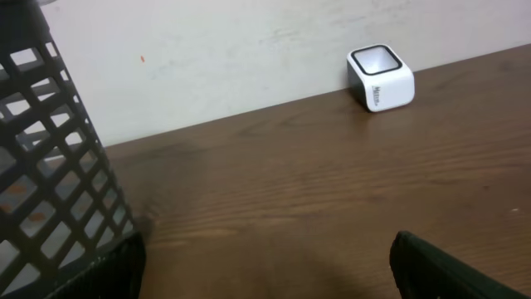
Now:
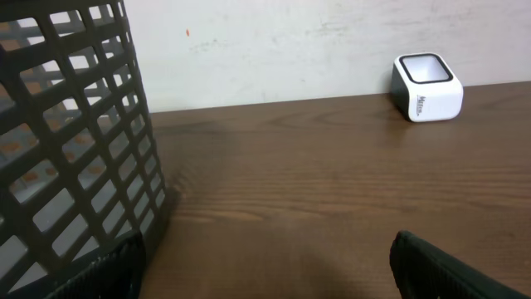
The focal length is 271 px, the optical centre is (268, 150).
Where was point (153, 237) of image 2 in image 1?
hidden
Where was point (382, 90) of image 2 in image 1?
[342, 85]
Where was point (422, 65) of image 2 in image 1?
[373, 57]
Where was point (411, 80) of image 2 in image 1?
[364, 73]
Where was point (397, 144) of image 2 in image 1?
[360, 136]
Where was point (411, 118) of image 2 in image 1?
[370, 109]
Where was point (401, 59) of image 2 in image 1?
[353, 54]
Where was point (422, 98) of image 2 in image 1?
[377, 88]
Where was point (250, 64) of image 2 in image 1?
[210, 80]
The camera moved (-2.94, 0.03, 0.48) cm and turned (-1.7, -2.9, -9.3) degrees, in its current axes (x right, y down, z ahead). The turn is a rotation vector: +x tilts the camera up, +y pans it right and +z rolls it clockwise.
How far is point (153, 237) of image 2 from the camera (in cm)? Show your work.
Match in image 1: hidden, so can't triangulate
Estimated depth ~ 28.5 cm
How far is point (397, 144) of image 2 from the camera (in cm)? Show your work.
Match in image 1: (360, 136)
Lens distortion: small
Corrected for the turn = (360, 136) rotated by (1.7, 2.9, 9.3) degrees = (377, 144)
Parallax in x = 377 - 397 = -20 px
Pixels from centre = 377 - 268 = 109 px
Depth = (focal length * move right - pixels from centre * move ahead) / parallax = (271 * (-2.94) - 109 * 0.48) / (-20) = (-796.74 - 52.32) / (-20) = -849.06 / (-20) = 42.5 cm
